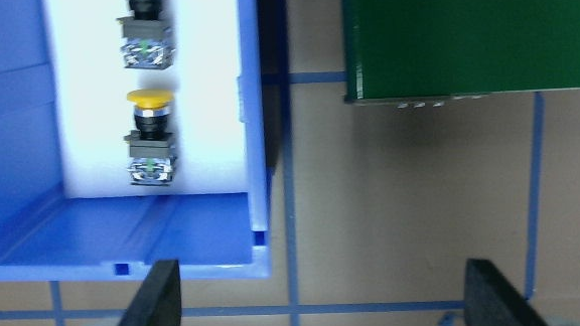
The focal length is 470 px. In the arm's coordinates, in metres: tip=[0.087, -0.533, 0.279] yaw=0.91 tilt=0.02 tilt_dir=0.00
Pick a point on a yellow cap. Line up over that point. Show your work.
Yellow cap: pixel (145, 98)
Where the gripper would land: (302, 122)
Gap right in the picture ≈ -0.128 m
Gap up in the picture ≈ 0.035 m
Picture right, in the arm's axes = (cos(yaw), sin(yaw)) = (cos(0.91), sin(0.91)) = (0.614, 0.790)
Picture up, in the arm's axes = (-sin(yaw), cos(yaw)) = (-0.790, 0.614)
Move = gap right × picture right + gap up × picture up = -0.128 × (0.614, 0.790) + 0.035 × (-0.790, 0.614) = (-0.106, -0.080) m
Target = tip + move = (0.087, -0.533) + (-0.106, -0.080) = (-0.019, -0.613) m
Length of the move = √((-0.106)² + (-0.080)²) = 0.133 m
Lined up to begin with (within 0.02 m)? 0.133 ≥ 0.02, so no
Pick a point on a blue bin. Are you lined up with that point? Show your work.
Blue bin: pixel (33, 233)
Where the gripper would land: (302, 122)
Gap right in the picture ≈ -0.212 m
Gap up in the picture ≈ -0.066 m
Picture right, in the arm's axes = (cos(yaw), sin(yaw)) = (cos(0.91), sin(0.91)) = (0.614, 0.790)
Picture up, in the arm's axes = (-sin(yaw), cos(yaw)) = (-0.790, 0.614)
Move = gap right × picture right + gap up × picture up = -0.212 × (0.614, 0.790) + (-0.066) × (-0.790, 0.614) = (-0.078, -0.208) m
Target = tip + move = (0.087, -0.533) + (-0.078, -0.208) = (0.009, -0.741) m
Length of the move = √((-0.078)² + (-0.208)²) = 0.222 m
Lined up (within 0.02 m)? 0.222 ≥ 0.02, so no
